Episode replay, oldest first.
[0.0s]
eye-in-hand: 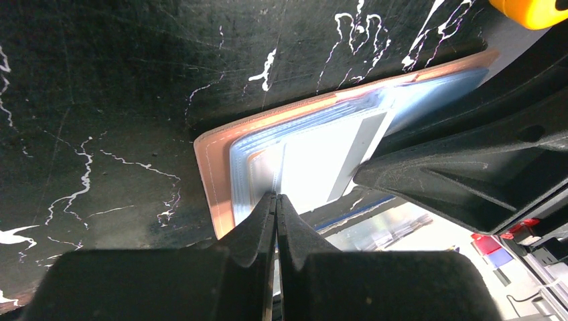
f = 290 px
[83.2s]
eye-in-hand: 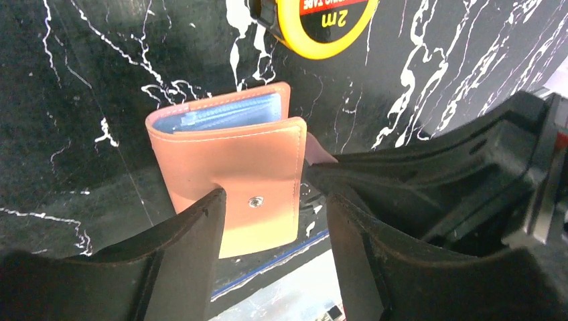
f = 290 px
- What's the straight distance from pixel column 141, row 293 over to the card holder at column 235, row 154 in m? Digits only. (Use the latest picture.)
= 0.079
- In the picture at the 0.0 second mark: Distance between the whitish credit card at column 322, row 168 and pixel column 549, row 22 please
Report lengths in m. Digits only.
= 0.102
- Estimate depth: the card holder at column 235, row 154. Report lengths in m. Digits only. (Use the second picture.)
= 0.133
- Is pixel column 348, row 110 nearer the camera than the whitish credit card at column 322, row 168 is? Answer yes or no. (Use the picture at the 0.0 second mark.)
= Yes.
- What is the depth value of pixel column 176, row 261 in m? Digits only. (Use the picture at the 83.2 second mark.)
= 0.081
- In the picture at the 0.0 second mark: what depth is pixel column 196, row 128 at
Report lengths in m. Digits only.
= 0.099
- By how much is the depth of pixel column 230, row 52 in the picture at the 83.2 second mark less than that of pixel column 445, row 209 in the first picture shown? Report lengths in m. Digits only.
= 0.029
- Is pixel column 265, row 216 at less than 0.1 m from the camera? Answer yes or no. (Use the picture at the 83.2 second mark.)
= No.
